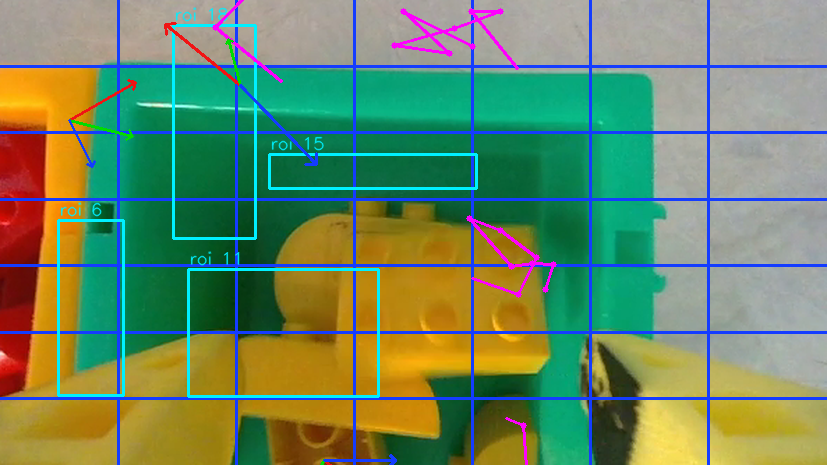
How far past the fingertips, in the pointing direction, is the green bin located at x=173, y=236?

4.4 cm

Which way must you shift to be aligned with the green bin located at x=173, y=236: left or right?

Left

